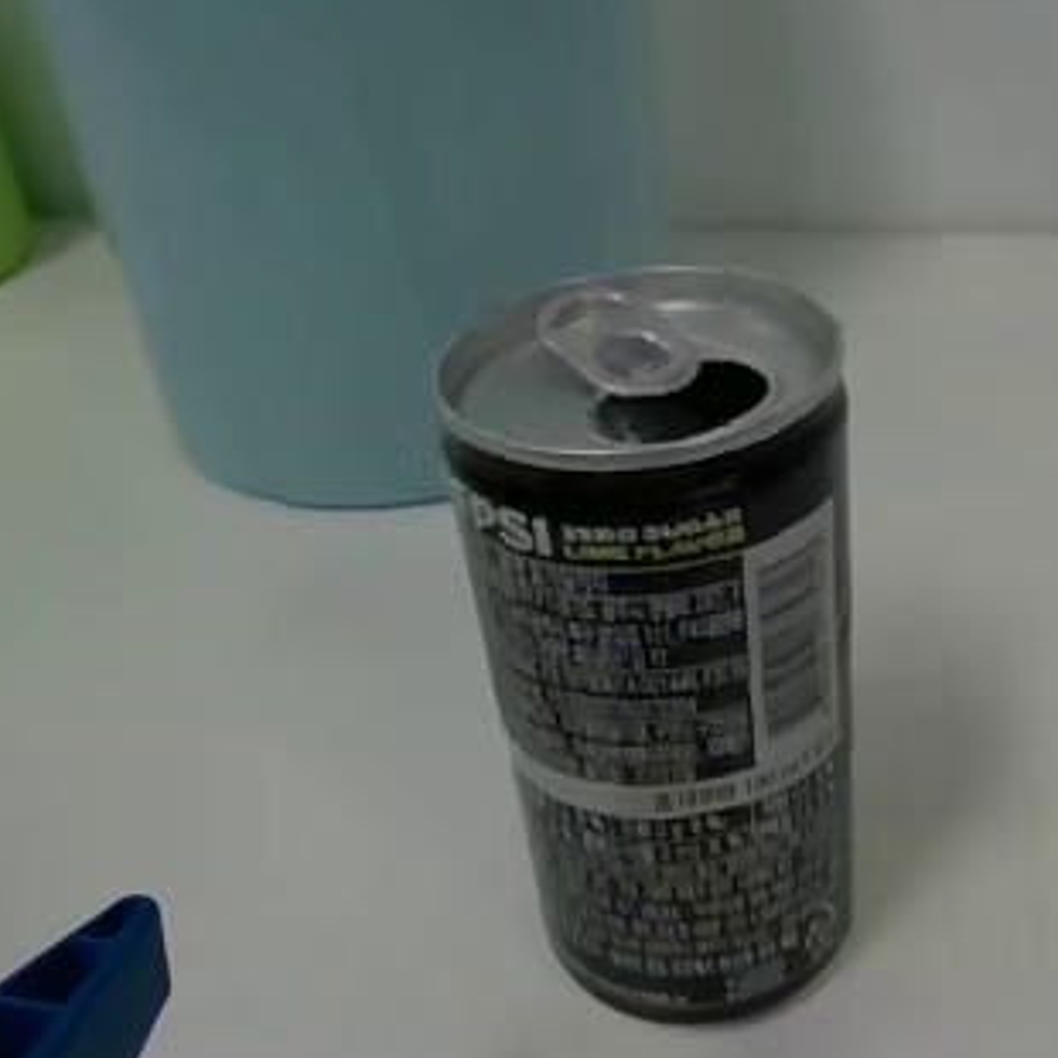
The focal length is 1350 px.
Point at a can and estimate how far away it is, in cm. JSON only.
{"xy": [650, 653], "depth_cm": 16.1}
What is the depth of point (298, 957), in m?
0.225
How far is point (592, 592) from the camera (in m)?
0.157
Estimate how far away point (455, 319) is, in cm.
32.1
